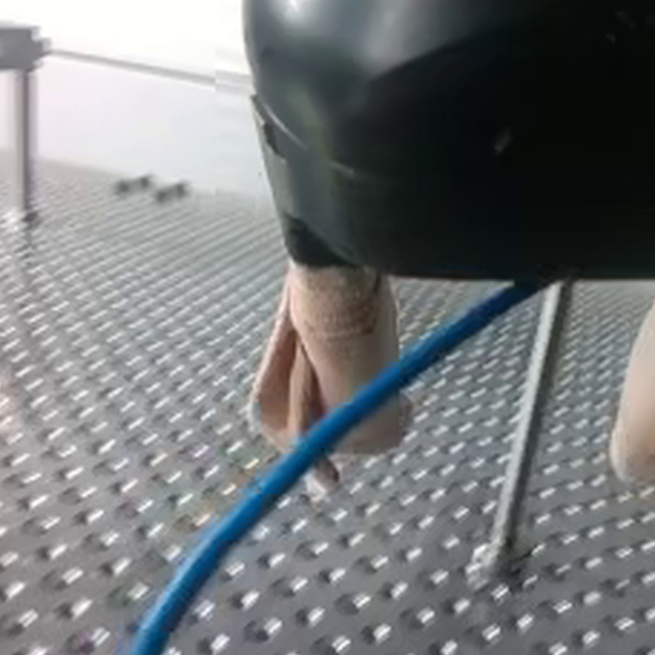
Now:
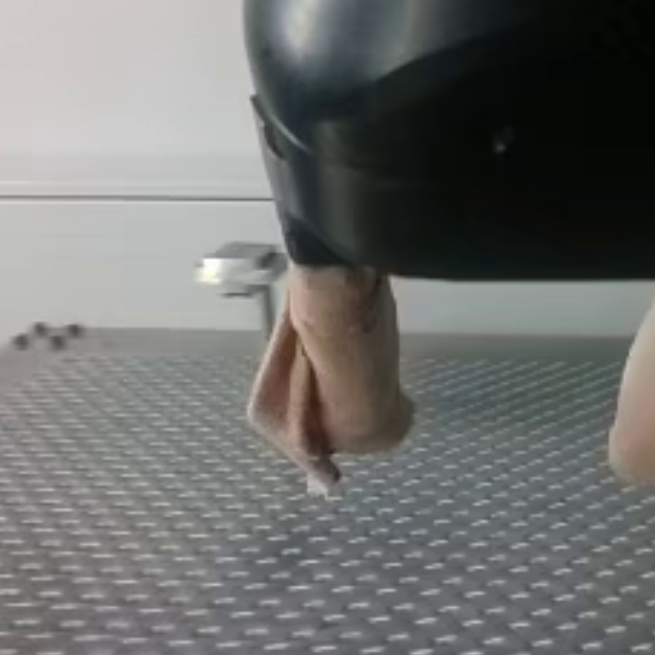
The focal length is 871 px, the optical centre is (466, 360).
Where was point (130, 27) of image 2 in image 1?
out of view
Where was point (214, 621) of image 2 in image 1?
out of view
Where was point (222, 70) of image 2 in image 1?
out of view
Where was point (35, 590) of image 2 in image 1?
out of view
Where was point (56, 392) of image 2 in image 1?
out of view
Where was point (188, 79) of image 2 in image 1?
out of view
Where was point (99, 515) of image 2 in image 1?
out of view
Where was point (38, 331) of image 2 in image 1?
out of view
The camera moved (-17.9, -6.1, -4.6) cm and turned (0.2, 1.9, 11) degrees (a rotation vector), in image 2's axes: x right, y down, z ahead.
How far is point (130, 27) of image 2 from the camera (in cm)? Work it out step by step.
In image 1: out of view, so can't triangulate
Depth by eye ≈ 123.4 cm
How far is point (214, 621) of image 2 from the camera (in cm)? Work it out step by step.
In image 1: out of view, so can't triangulate
Depth by eye ≈ 37.8 cm
